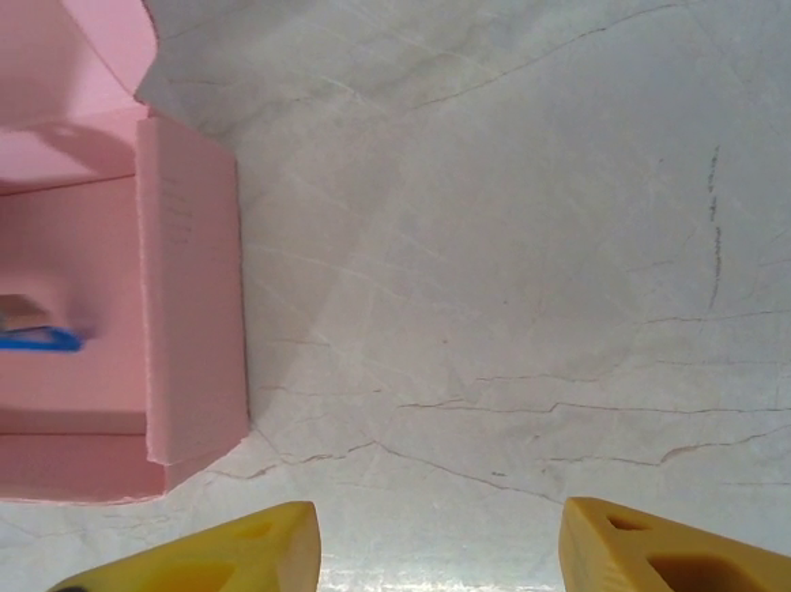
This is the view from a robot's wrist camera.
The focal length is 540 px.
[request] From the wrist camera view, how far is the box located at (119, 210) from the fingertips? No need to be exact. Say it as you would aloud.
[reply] seven inches
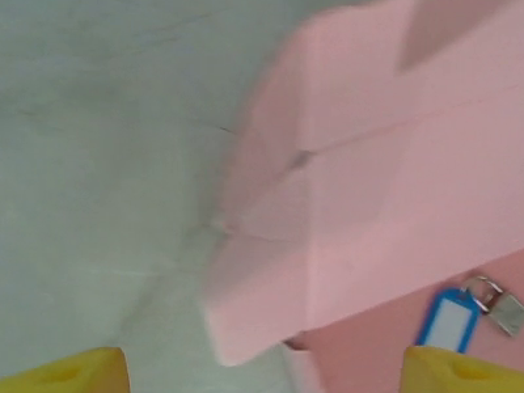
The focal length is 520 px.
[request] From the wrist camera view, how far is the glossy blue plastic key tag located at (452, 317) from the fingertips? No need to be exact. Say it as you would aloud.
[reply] seven inches
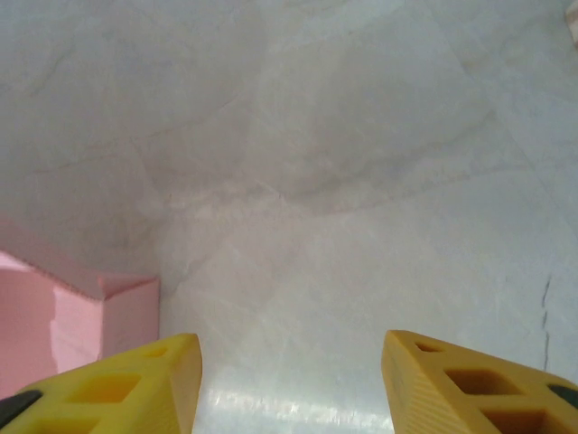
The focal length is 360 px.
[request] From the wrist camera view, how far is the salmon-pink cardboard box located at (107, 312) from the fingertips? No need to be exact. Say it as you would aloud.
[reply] four inches
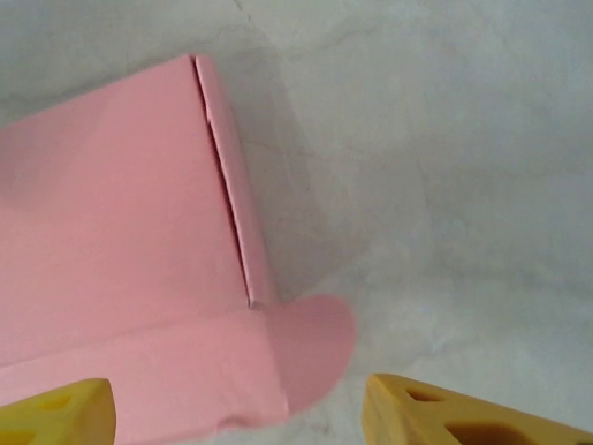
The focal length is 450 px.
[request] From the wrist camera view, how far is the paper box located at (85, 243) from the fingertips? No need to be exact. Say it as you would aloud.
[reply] four inches
